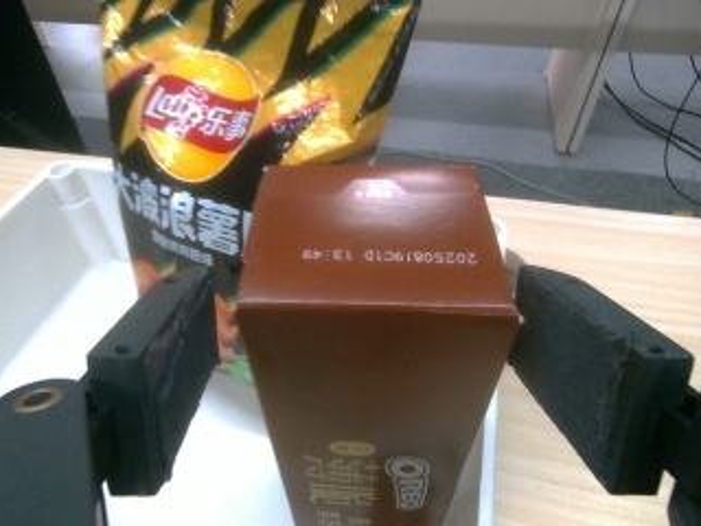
(1) Estimate depth: the point at [259, 86].
Solution: 0.191 m
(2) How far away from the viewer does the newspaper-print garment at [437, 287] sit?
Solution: Not in frame
(3) Where in the image do you see a black-and-yellow chip bag, and how far from the camera (in m)?
Solution: [231, 108], 0.196 m
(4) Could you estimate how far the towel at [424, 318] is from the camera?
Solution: No towel visible
(5) depth from camera for the point at [185, 33]
Solution: 0.202 m
(6) Where in the image do you see the tall brown Oreo box, and how far from the camera (in m)?
Solution: [373, 362], 0.081 m
